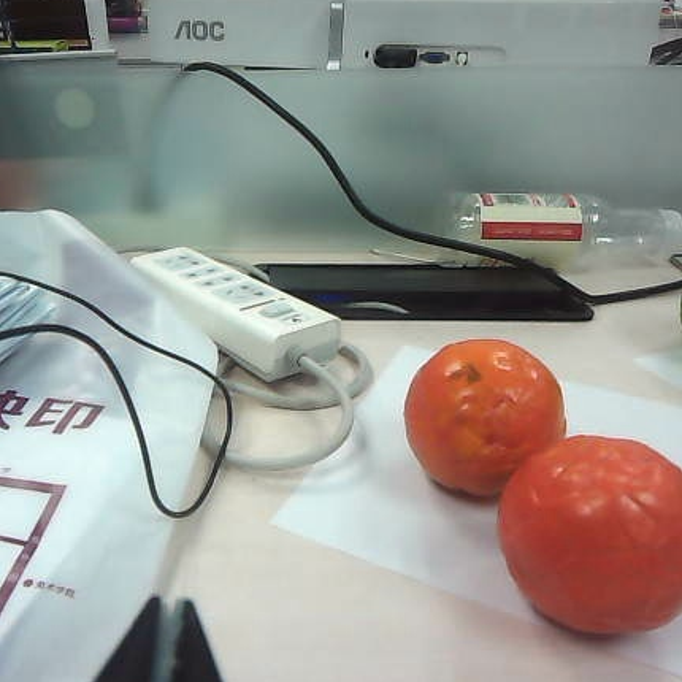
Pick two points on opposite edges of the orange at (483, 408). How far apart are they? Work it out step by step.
Actual span ~ 7.6 cm
Edge pixels: (421, 464), (537, 360)
Apparent span = sqrt((537 - 421)**2 + (464 - 360)**2) = 156 px
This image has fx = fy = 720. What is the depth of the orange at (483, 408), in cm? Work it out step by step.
Depth = focal length * actual span / apparent span = 720 * 7.6 / 156 = 35.1 cm
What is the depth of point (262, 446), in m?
0.410
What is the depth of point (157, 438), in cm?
37.2
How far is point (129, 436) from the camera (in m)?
0.372
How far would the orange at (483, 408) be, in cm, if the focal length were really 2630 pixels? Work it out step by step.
Depth = focal length * actual span / apparent span = 2630 * 7.6 / 156 = 128.1 cm
